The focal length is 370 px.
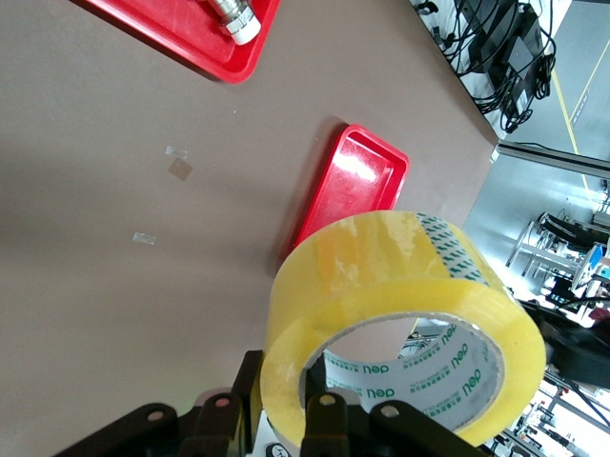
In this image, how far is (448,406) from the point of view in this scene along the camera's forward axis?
0.16 m

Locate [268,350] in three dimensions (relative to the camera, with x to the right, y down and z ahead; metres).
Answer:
(-0.014, 0.042, 0.131)

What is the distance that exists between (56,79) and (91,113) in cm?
4.7

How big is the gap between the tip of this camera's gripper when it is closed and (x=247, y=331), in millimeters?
630

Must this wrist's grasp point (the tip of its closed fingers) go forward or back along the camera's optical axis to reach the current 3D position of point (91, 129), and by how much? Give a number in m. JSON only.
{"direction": "forward", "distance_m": 0.274}

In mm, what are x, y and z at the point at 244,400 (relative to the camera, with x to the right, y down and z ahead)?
(-22, 58, 128)

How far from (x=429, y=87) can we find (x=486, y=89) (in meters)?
0.31

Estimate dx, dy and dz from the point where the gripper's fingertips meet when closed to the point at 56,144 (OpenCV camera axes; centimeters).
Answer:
(-27.8, -16.4, 25.5)

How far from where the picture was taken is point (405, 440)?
97 millimetres

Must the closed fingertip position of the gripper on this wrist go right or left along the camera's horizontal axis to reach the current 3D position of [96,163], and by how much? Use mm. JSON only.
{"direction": "left", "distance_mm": 252}

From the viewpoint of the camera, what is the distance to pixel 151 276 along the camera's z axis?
0.57 metres

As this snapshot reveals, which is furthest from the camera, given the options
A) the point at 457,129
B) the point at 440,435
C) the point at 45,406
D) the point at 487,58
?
the point at 457,129

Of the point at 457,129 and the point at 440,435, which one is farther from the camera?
the point at 457,129

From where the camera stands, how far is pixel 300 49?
59.6 cm

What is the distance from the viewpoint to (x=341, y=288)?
12.2 centimetres

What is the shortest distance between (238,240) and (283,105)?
0.803ft

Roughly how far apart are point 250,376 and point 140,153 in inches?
17.10

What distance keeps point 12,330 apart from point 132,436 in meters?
0.49

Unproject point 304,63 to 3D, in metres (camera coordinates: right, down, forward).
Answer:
(-0.006, -0.281, 0.611)

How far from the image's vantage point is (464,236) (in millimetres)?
152

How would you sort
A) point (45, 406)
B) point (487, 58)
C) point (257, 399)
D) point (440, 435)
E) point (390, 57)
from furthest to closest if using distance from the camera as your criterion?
point (487, 58)
point (390, 57)
point (45, 406)
point (257, 399)
point (440, 435)

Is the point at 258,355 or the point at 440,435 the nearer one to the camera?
the point at 440,435

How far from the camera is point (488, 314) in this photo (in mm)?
123

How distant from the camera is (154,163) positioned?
0.51 meters

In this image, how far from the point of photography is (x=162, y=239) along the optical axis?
1.830ft

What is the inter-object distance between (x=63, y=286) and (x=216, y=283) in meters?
0.24

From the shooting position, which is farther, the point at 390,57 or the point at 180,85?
the point at 390,57
